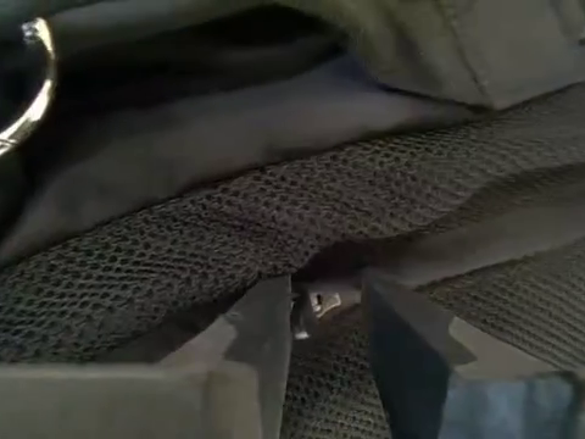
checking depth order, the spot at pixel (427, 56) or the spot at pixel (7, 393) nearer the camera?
The spot at pixel (7, 393)
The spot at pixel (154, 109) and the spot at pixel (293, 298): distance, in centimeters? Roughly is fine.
6 centimetres
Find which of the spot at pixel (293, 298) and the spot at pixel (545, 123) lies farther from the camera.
The spot at pixel (545, 123)
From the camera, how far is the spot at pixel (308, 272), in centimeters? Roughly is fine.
11 centimetres
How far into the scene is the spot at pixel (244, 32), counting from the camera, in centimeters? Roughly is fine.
10 centimetres
